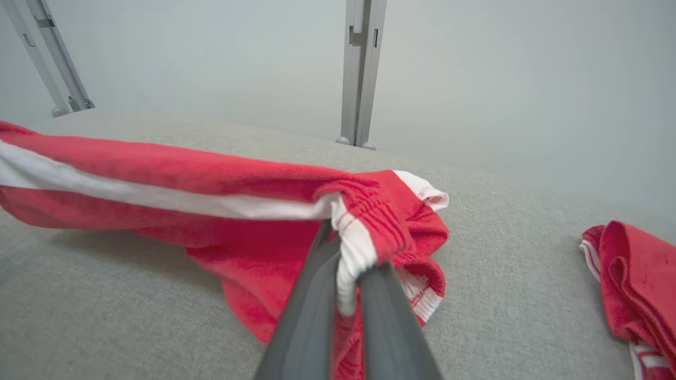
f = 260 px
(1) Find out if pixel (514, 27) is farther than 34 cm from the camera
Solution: yes
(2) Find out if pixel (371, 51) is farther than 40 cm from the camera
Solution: yes
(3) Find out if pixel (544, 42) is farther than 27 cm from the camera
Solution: yes
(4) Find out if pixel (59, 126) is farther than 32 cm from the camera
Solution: yes
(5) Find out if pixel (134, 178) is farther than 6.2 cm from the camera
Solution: yes
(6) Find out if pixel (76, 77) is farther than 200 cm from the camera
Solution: no
